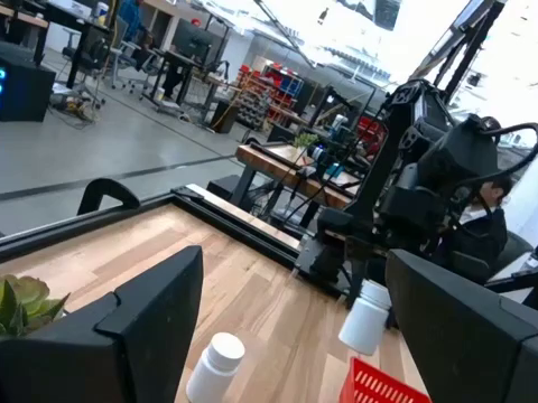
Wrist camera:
[request] nearest to the jaws — the white cap at (225, 348) or the red basket at (370, 386)?
[reply] the white cap
